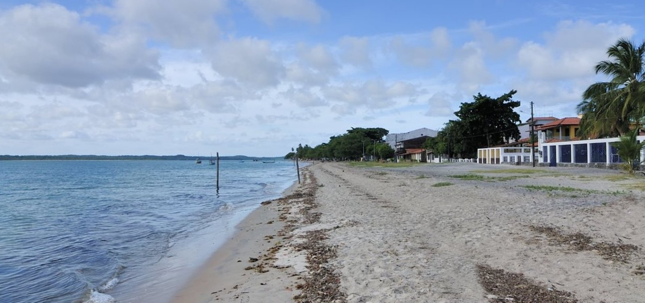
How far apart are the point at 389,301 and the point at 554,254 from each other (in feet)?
12.0

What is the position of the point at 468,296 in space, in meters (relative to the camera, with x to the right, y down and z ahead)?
(1.89, 1.88, 5.57)

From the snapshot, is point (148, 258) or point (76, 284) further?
point (148, 258)

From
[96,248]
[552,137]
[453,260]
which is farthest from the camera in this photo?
[552,137]

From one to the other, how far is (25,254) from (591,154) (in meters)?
44.1

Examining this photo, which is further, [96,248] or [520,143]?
[520,143]

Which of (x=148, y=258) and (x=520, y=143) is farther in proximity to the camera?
(x=520, y=143)

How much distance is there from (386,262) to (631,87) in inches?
1629

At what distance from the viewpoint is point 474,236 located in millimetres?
9430

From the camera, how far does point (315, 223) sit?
13930 mm

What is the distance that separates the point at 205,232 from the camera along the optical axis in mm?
15633

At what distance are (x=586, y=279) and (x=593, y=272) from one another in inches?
15.8

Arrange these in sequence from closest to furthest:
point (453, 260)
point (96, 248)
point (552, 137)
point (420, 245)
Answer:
point (453, 260) → point (420, 245) → point (96, 248) → point (552, 137)

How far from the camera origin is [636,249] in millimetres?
7531

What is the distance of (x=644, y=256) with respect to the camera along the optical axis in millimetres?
7098

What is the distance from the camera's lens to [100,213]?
74.1 feet

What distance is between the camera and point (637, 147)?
26.7 metres

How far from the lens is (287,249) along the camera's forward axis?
10258 millimetres

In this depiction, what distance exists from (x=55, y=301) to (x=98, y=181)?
52417 mm

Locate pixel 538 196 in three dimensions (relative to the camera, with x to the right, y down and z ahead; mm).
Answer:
(7587, 1580, 15109)

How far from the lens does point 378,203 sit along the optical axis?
17.6m

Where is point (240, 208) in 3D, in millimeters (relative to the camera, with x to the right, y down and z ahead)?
(-4355, 3043, 22938)

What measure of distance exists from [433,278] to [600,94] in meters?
44.1
